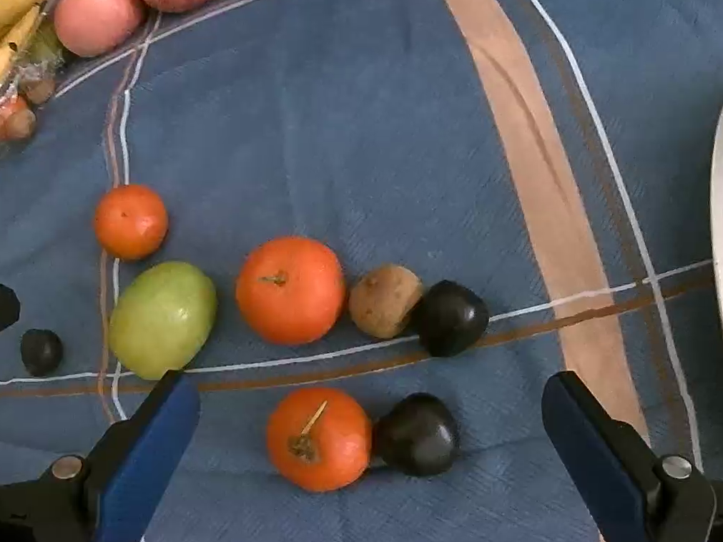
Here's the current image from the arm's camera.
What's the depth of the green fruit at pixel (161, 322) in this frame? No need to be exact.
15 centimetres.
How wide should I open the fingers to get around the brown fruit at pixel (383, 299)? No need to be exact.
2 centimetres.
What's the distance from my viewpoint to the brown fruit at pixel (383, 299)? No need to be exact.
15 centimetres.
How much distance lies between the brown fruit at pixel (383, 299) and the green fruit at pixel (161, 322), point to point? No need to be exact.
8 centimetres.
